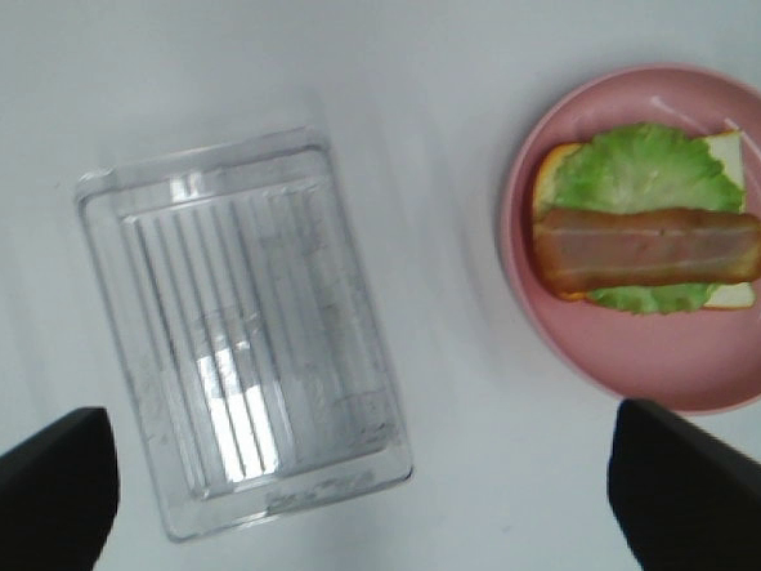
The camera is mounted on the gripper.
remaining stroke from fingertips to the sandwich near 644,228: 253 millimeters.
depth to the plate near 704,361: 393 millimeters.
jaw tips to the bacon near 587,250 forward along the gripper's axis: 244 millimeters.
